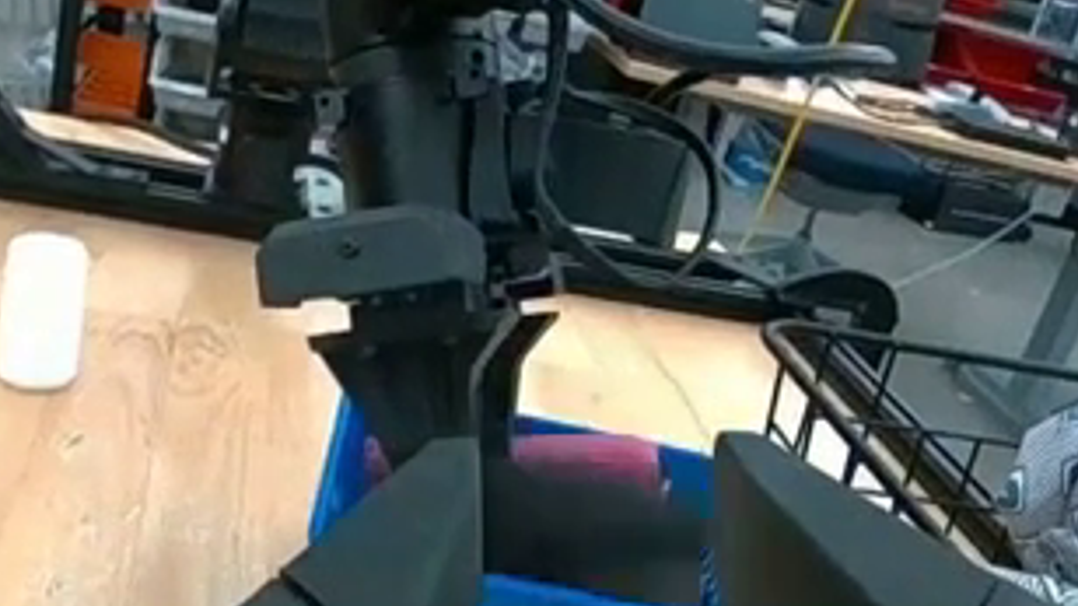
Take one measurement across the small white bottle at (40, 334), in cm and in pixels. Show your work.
Physical size ~ 6.7 cm
Edges: (35, 391), (49, 237)
Apparent size = sqrt((49 - 35)**2 + (391 - 237)**2) = 155 px
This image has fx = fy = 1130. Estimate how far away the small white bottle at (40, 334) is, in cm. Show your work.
Depth = focal length * physical size / apparent size = 1130 * 6.7 / 155 = 48.8 cm
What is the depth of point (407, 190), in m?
0.35
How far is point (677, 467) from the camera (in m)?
0.44
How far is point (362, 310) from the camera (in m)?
0.32
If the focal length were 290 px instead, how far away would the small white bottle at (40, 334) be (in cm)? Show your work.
Depth = focal length * physical size / apparent size = 290 * 6.7 / 155 = 12.5 cm
